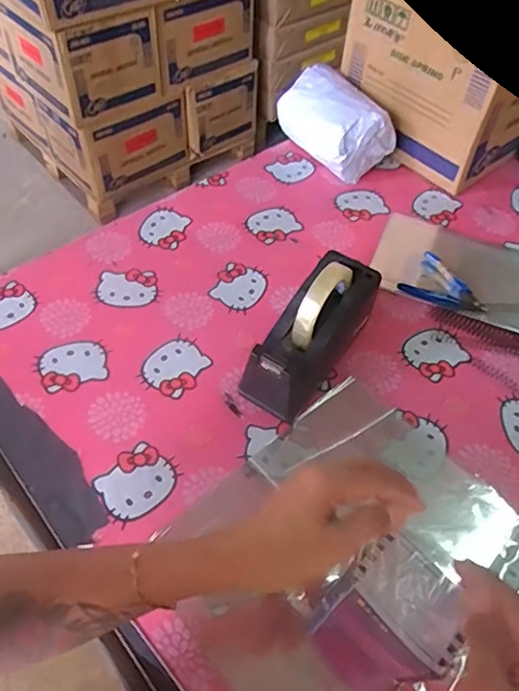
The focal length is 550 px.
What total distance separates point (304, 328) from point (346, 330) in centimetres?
6.9

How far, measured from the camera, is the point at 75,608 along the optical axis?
1.162 feet

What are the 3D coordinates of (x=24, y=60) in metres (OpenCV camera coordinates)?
(-0.867, -1.051, 2.033)

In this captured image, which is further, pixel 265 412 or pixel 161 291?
pixel 161 291

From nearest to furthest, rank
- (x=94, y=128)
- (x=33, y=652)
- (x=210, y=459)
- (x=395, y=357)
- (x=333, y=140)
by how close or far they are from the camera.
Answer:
(x=33, y=652) → (x=210, y=459) → (x=395, y=357) → (x=333, y=140) → (x=94, y=128)

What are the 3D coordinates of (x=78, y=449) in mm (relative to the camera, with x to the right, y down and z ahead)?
(-203, 116, 615)

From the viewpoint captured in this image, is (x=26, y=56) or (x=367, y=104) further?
(x=26, y=56)

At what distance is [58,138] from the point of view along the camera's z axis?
87.84 inches

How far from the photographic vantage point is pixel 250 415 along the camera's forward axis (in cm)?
65.0

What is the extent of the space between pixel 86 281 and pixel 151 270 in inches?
3.62

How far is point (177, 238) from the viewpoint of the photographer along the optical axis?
84.1cm

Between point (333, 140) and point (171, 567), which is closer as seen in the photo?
point (171, 567)

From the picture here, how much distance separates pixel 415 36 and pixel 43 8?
1.301m

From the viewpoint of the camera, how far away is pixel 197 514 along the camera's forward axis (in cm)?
57.5

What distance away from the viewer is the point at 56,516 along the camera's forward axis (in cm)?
56.6

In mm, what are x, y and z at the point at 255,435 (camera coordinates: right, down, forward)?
(-5, 105, 637)

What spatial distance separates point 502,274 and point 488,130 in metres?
0.230

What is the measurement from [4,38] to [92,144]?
525 mm

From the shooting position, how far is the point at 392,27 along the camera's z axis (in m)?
0.870

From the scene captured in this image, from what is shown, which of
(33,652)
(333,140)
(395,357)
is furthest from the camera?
(333,140)

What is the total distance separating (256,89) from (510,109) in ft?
5.709

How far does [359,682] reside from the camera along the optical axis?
20.49 inches

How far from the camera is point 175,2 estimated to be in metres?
1.896
